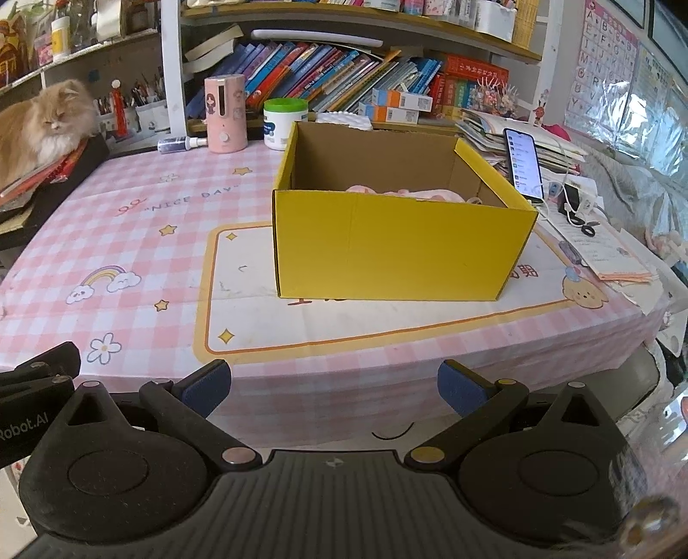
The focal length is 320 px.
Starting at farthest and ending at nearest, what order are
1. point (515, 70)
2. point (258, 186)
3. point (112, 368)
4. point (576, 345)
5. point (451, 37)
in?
point (515, 70) > point (451, 37) > point (258, 186) > point (576, 345) > point (112, 368)

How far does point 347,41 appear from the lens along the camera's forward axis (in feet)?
1.97

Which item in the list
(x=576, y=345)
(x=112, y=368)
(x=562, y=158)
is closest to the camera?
(x=112, y=368)

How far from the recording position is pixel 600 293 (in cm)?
36.3

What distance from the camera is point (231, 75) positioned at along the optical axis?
519mm

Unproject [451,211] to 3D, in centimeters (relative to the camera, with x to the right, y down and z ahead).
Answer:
(9.8, -6.3, 25.0)

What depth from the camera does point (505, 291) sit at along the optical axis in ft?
1.15

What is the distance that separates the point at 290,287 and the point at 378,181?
0.784 ft

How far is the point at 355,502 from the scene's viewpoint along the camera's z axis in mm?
45

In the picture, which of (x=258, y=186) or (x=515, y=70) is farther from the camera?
(x=515, y=70)

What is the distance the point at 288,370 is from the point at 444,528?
0.756 feet

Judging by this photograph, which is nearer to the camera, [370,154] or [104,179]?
[370,154]

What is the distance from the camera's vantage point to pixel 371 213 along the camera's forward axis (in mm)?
249

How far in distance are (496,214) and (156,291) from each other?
34.7cm

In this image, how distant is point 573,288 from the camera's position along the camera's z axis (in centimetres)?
36.6

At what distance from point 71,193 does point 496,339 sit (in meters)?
0.78

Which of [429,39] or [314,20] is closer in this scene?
[314,20]

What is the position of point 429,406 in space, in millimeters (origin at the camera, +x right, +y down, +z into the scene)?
(110, 136, 335)

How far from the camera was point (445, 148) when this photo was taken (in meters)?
0.42

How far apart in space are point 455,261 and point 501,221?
0.193 feet

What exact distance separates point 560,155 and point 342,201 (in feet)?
2.10

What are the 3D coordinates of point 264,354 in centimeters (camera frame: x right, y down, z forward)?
(-5.9, 5.8, 26.9)

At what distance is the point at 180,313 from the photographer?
29.3 cm
